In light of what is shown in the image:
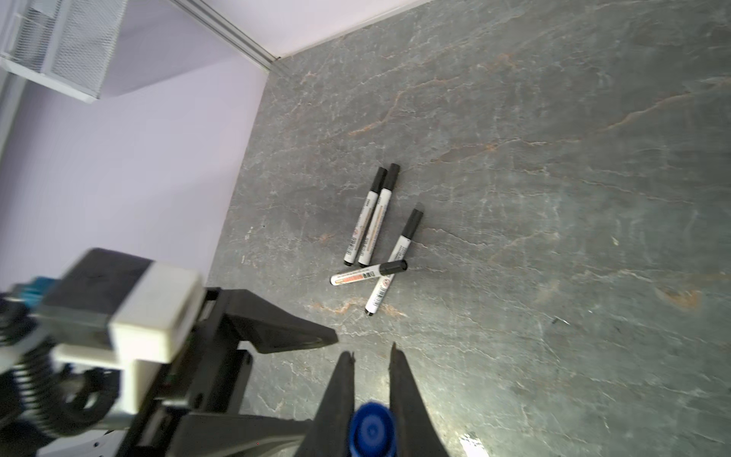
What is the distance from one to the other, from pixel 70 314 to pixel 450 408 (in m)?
0.282

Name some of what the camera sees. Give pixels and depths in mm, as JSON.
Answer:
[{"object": "blue cap", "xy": [371, 431], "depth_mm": 66}]

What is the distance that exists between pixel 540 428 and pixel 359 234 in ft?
0.834

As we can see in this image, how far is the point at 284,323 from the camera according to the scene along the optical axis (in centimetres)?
18.6

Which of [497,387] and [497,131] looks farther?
[497,131]

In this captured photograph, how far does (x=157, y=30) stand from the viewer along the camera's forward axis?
1.847ft

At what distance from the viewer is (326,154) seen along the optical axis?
459 millimetres

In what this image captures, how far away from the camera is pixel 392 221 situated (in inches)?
13.33

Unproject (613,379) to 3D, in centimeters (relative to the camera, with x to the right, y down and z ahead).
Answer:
(17.7, 10.9, 18.7)

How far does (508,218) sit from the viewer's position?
0.251m

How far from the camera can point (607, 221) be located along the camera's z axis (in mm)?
205

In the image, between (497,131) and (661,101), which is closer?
(661,101)

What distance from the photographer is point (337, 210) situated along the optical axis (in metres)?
0.411

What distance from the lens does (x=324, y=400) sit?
6.8 centimetres

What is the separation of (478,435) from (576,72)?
12.86 inches

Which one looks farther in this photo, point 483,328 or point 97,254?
point 483,328

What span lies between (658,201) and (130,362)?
13.23 inches

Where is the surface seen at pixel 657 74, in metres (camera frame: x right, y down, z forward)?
(0.230, -0.109, 0.204)
